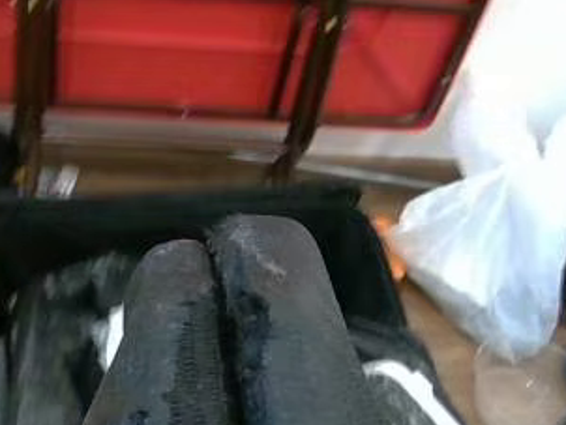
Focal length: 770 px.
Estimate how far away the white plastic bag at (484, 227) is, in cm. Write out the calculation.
Actual size ≈ 34.7 cm
Edge pixels: (461, 326), (514, 103)
Apparent size = √((514 − 461)² + (326 − 103)²) = 229 px
Distance = focal length × actual size ÷ apparent size = 770 × 34.7 ÷ 229 = 116.7 cm
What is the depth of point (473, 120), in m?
1.18
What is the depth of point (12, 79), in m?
1.09
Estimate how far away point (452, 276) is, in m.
1.16
